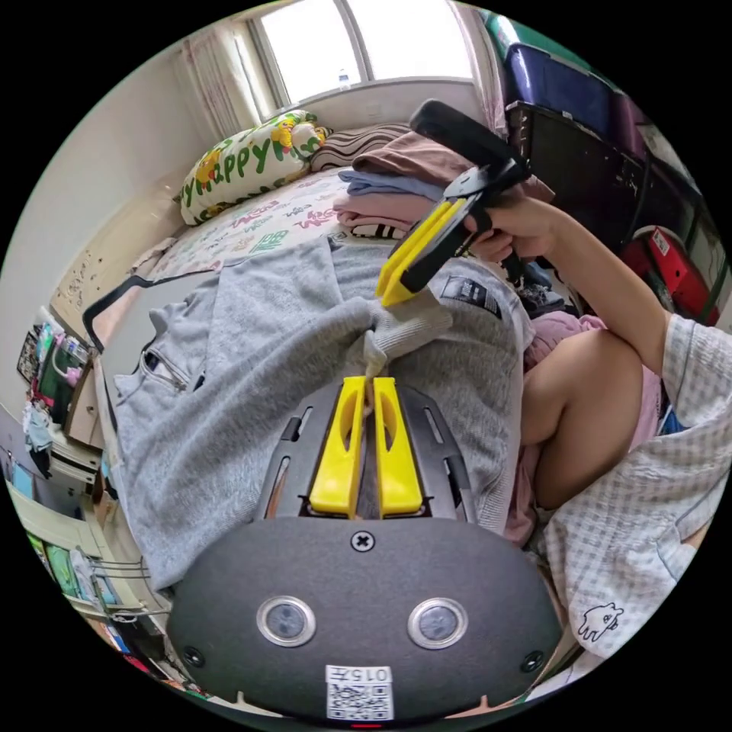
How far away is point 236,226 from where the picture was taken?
0.74 meters

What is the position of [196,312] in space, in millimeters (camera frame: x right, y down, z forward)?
(-431, -152, 407)

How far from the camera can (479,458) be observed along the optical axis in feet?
0.58

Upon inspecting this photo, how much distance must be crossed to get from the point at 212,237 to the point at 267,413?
1.18 metres

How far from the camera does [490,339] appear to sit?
0.24 metres

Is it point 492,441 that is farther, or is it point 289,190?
point 289,190

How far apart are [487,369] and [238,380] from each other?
0.31 meters

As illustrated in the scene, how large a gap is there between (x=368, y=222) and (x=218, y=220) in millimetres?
1337

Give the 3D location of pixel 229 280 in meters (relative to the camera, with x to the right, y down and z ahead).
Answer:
(-0.346, -0.229, 0.424)

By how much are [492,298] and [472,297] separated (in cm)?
3.9

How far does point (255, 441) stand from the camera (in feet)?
0.69

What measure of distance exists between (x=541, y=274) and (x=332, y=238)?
84.4 cm

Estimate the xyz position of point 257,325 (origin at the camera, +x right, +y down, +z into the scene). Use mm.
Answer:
(-189, -81, 319)

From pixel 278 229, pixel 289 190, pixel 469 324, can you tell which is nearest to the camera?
pixel 469 324

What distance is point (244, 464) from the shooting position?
19.8 cm

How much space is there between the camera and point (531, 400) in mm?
360

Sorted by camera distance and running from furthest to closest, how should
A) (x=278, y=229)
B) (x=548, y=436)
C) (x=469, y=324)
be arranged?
1. (x=278, y=229)
2. (x=548, y=436)
3. (x=469, y=324)

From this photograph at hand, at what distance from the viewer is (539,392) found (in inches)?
13.50

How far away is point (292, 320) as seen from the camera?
0.31m

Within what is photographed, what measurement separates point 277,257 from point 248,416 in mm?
396

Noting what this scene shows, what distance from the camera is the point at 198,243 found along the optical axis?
0.83 meters

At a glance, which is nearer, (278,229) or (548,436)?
(548,436)

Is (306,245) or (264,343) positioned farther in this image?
(306,245)
